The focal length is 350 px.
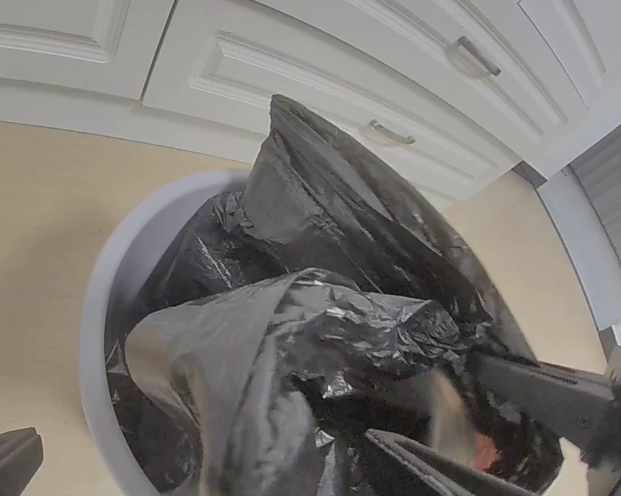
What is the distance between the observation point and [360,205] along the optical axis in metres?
0.17

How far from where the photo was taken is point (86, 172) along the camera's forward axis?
0.40 m

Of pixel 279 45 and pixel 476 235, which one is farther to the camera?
pixel 476 235

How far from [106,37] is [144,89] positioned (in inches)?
3.60

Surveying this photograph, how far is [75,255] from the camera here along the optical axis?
34.4 centimetres

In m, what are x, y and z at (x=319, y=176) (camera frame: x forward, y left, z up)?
(0.172, -0.005, 0.034)

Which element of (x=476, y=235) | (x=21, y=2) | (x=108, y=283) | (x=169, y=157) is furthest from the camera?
(x=476, y=235)

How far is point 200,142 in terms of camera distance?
0.52 metres

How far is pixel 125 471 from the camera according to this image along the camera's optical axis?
0.10 meters

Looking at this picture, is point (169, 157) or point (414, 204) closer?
point (414, 204)

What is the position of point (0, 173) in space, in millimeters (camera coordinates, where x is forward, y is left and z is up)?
(321, 375, 101)

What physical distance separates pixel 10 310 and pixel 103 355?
26.7 cm

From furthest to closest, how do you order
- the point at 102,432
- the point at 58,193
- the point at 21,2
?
the point at 58,193 > the point at 21,2 > the point at 102,432

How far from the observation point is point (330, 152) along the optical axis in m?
0.17

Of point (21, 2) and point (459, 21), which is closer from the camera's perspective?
point (21, 2)

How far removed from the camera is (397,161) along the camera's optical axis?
27.22 inches

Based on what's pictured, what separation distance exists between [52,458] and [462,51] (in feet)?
2.28

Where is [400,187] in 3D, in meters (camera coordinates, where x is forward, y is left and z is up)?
(0.164, -0.041, 0.027)

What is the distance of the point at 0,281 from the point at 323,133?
13.91 inches

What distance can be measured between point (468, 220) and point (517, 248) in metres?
0.40

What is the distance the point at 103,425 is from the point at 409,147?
661mm

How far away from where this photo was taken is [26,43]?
0.28 m

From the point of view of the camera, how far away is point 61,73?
32.6cm
